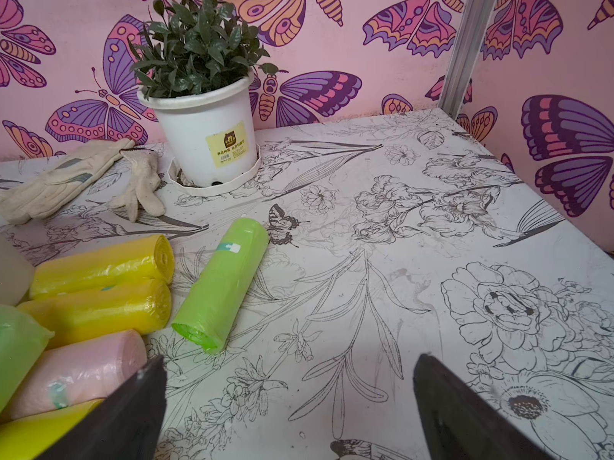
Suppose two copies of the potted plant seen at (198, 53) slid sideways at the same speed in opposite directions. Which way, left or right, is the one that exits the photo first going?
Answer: Left.
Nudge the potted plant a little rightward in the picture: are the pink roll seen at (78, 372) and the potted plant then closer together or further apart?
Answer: Further apart.
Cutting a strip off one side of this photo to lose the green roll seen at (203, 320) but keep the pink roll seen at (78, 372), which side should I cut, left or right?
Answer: Right.
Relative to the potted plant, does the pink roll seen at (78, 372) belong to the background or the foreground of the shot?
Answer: The foreground.
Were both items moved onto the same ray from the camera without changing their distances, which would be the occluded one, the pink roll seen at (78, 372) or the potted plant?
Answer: The potted plant.
